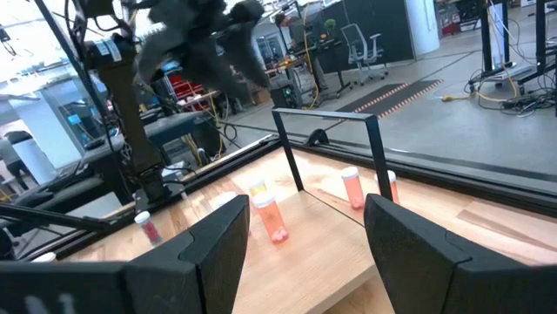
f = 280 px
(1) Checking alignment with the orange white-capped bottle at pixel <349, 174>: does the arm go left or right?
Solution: right
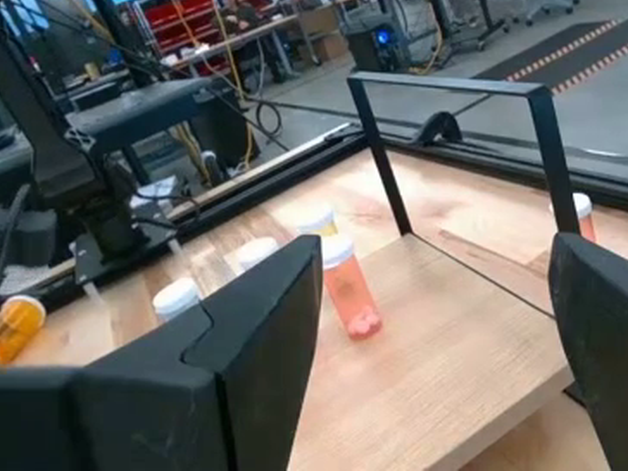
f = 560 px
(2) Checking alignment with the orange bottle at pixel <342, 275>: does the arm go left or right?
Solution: left
